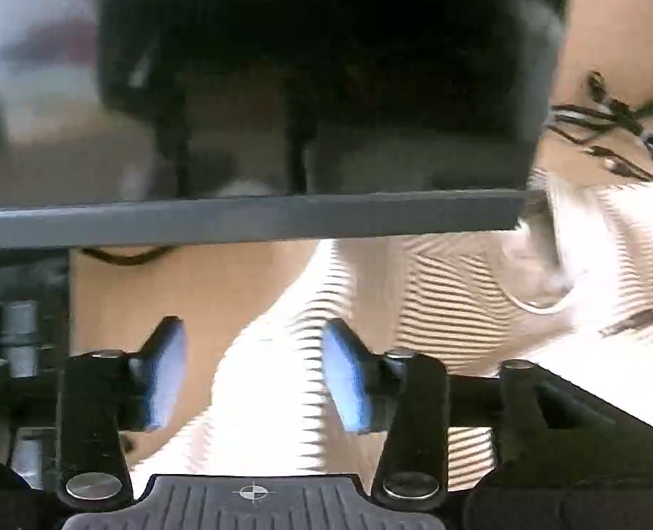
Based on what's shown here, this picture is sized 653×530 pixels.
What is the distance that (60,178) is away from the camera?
169mm

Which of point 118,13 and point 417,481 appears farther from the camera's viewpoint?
point 118,13

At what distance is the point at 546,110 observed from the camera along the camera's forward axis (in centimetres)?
19.0

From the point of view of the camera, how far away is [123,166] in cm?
17.1

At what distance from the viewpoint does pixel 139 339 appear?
0.262 m

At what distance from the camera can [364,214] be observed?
0.201 m

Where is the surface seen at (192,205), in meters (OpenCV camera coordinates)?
(-0.047, -0.021, 0.185)

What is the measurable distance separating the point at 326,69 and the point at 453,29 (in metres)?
0.045

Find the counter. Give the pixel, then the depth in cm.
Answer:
[194,300], 28.4 cm

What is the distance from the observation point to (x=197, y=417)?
0.229 metres

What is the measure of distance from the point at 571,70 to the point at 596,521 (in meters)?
0.481

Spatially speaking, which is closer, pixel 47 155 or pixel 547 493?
pixel 547 493

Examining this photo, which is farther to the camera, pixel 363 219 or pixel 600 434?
pixel 363 219

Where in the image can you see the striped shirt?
(607,300)

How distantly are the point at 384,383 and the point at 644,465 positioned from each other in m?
0.059

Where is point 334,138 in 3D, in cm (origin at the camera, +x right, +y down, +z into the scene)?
(0.3, -4.3, 18.1)

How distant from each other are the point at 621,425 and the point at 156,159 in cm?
15.6

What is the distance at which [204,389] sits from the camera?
0.812ft

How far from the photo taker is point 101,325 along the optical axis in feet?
0.863
